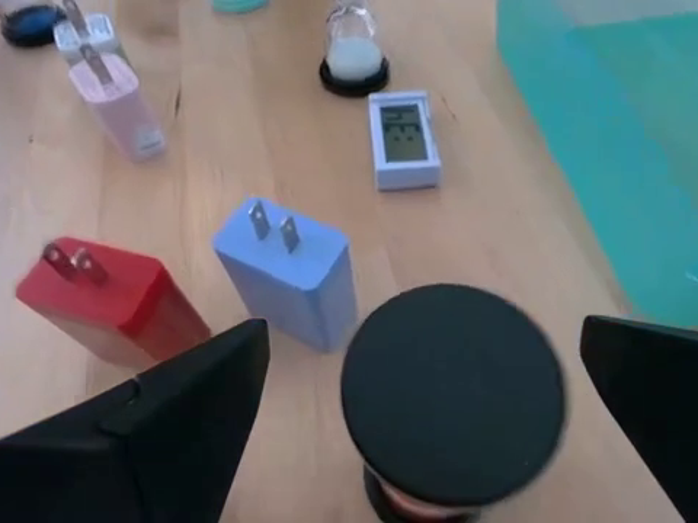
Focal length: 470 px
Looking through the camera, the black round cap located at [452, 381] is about 91 millimeters away.
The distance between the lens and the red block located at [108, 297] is 167 millimeters.
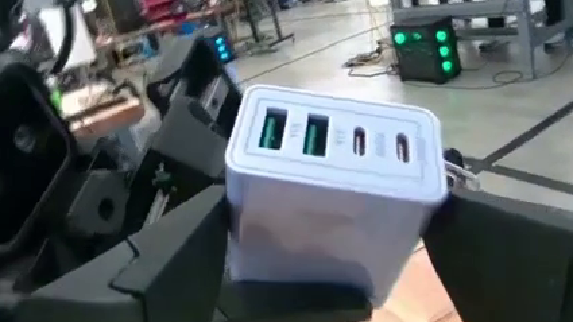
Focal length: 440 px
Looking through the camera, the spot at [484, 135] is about 2472 millimeters away.
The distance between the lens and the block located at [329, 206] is 92 millimeters.
